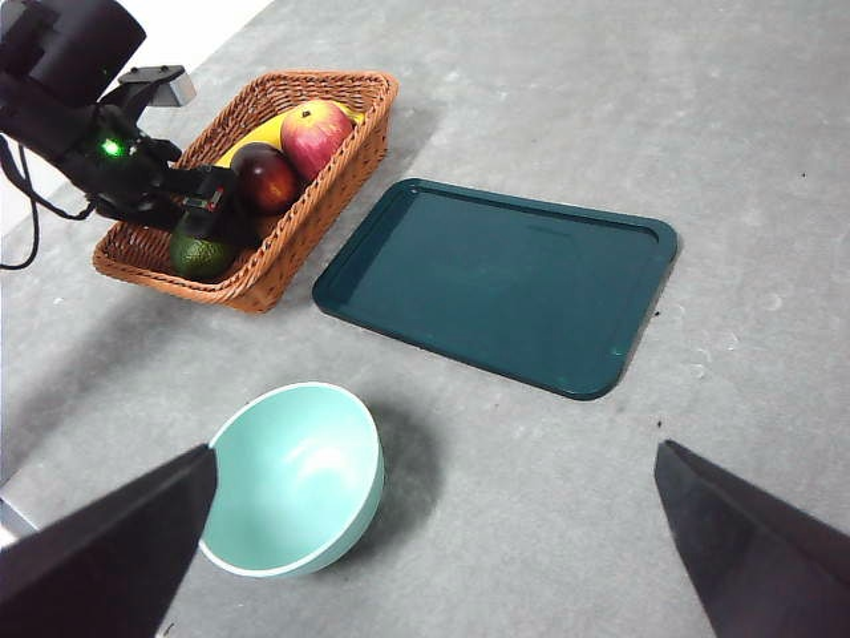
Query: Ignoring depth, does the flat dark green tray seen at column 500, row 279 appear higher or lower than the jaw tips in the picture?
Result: Higher.
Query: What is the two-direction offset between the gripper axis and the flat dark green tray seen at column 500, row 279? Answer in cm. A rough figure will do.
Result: 5 centimeters right, 7 centimeters down.
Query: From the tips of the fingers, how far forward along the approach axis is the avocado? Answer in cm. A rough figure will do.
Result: 39 centimeters.
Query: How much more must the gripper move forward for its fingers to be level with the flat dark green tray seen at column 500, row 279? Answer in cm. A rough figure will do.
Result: 34 centimeters.
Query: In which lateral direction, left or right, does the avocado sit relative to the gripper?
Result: Left.
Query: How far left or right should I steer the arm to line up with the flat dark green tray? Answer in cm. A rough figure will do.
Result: 5 centimeters right.
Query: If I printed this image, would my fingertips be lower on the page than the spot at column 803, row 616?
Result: No.
